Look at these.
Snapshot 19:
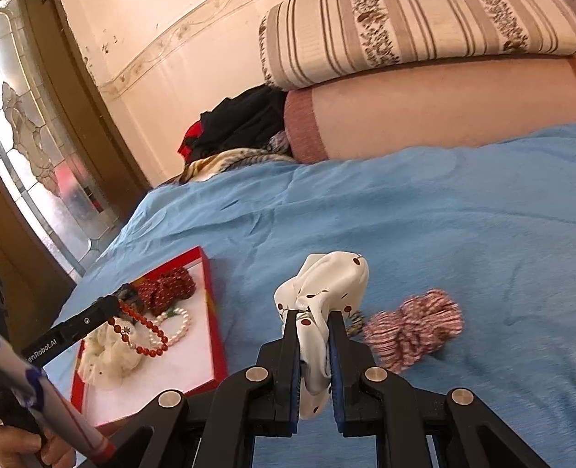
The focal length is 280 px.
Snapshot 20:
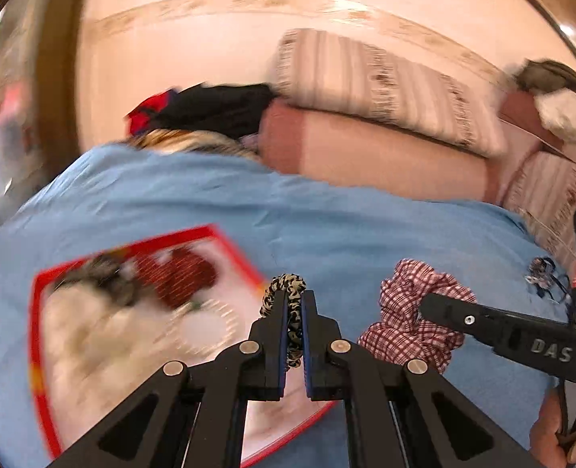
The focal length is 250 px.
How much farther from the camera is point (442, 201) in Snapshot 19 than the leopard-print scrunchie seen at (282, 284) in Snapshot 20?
0.204 m.
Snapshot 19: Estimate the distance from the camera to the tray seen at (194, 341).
About 0.316 m.
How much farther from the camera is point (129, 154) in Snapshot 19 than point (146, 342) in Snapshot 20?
0.989 m.
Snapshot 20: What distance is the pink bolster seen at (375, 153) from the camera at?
About 0.588 m.
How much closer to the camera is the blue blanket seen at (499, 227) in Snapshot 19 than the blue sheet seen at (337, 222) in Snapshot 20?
0.157 m.
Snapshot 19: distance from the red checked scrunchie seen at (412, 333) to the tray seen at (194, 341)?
About 0.252 m.
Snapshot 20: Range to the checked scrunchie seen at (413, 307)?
About 0.142 m.
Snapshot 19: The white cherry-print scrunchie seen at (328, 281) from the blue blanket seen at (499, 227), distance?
About 0.262 m.
